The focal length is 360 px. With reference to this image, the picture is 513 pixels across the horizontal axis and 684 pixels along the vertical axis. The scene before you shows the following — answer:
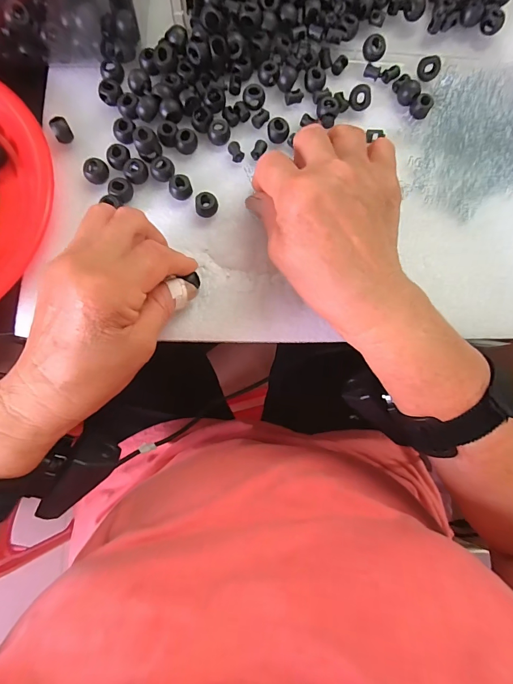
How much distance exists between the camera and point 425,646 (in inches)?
6.29

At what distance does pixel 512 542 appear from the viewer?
24.0 cm

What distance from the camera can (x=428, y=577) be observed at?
191 mm

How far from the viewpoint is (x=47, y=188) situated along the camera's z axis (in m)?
0.262

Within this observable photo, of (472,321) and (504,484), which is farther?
(472,321)

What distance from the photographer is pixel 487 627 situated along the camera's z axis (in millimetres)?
172

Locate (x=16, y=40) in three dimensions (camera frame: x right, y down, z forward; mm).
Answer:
(-183, -231, 276)

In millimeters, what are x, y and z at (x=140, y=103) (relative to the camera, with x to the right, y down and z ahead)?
(-88, -181, 275)

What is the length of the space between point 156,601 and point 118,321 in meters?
0.146

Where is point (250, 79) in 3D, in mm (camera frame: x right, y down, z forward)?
(-5, -218, 300)

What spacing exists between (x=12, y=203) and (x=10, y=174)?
1.01 inches

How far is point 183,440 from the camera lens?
1.310 feet

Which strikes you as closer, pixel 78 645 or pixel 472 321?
pixel 78 645

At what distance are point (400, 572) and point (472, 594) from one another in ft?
0.119

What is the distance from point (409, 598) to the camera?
7.05 inches

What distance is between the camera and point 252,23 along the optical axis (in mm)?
278

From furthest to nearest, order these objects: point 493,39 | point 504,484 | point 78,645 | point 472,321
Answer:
point 493,39
point 472,321
point 504,484
point 78,645

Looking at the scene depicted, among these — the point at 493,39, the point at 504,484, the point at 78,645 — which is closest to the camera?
the point at 78,645

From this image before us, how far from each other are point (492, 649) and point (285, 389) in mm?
337

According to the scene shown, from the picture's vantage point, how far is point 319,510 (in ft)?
0.803

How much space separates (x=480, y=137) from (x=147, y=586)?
15.25 inches

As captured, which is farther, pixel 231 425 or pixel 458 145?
pixel 231 425

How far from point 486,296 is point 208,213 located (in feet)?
0.722
